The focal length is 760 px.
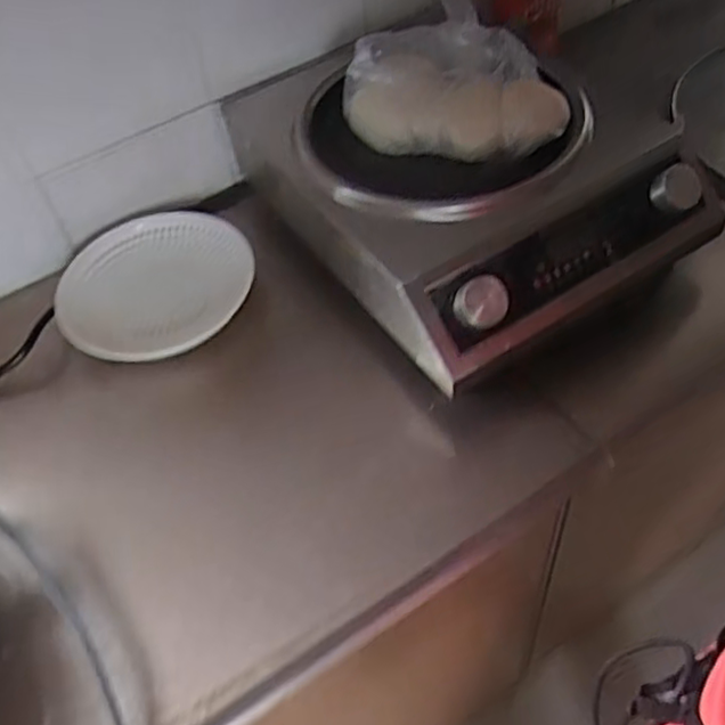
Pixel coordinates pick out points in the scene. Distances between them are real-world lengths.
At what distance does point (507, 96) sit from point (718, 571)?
93.9 centimetres

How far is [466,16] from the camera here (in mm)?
793

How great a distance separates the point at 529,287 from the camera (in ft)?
2.129

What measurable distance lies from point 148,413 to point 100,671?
0.272 metres

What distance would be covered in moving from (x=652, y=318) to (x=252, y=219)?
433mm

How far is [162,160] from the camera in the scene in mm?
828

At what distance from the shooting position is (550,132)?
2.279ft

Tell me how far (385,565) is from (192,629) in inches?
5.96

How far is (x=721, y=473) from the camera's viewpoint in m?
1.017

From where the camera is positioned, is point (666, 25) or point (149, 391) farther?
point (666, 25)

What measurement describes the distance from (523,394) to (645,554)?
49.5 centimetres

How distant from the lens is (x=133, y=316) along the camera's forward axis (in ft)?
2.471

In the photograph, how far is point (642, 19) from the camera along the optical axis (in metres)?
1.021

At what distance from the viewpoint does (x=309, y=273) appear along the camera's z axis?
0.833 meters

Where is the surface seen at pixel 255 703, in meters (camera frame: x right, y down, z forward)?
(-0.080, 0.255, 0.568)

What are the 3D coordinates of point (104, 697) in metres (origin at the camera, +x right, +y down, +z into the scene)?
(-0.184, 0.238, 0.540)

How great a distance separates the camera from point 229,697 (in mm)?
539

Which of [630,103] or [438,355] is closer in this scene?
[438,355]

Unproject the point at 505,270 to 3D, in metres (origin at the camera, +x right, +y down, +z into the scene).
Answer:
(0.121, -0.077, 0.641)

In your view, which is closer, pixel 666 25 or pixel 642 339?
pixel 642 339

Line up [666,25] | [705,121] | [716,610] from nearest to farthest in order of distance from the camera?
1. [705,121]
2. [666,25]
3. [716,610]

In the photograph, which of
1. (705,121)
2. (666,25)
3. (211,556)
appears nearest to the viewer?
(211,556)

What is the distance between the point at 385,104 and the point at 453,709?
0.832m
